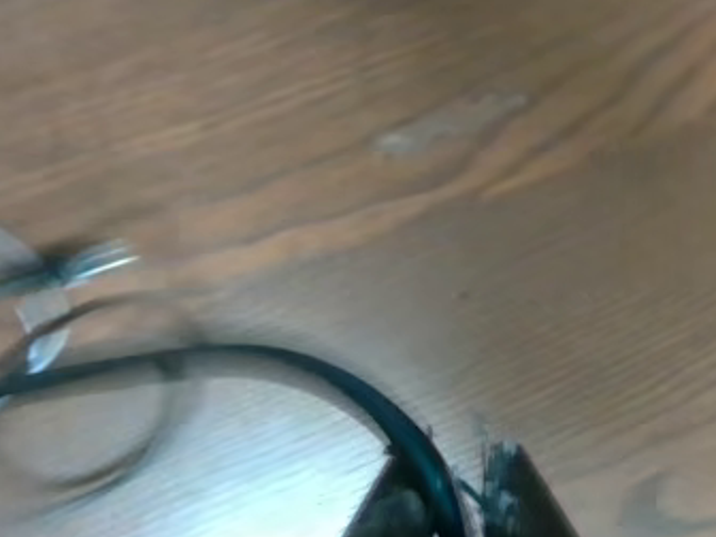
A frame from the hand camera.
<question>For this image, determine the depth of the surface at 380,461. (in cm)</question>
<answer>37.1 cm.</answer>
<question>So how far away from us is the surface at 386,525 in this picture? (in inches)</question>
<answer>2.8 in.</answer>
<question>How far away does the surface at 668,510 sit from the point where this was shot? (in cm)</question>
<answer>37.7 cm.</answer>
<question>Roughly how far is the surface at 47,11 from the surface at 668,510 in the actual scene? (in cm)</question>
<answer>42.2 cm.</answer>
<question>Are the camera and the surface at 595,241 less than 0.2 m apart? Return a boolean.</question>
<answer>False</answer>
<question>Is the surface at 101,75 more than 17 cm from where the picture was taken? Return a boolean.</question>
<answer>True</answer>
